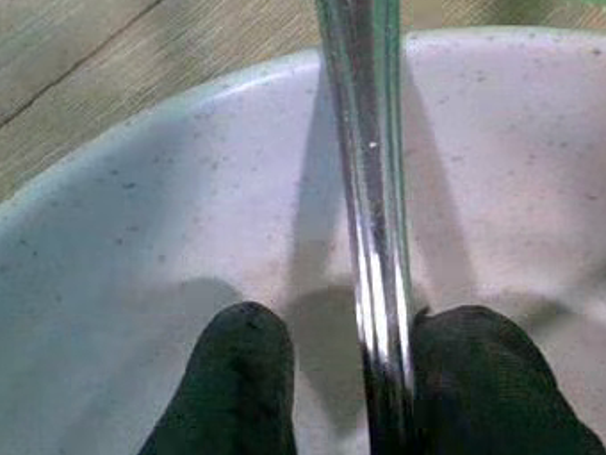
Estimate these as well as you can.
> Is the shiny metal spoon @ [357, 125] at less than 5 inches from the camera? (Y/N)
Y.
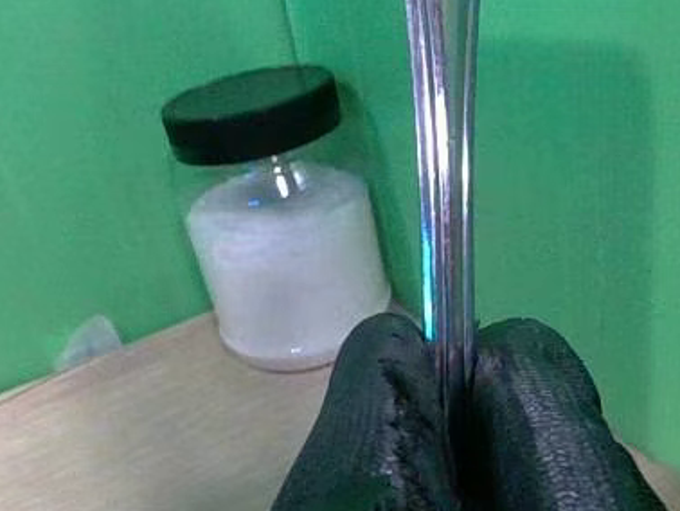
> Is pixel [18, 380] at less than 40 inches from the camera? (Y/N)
Y.
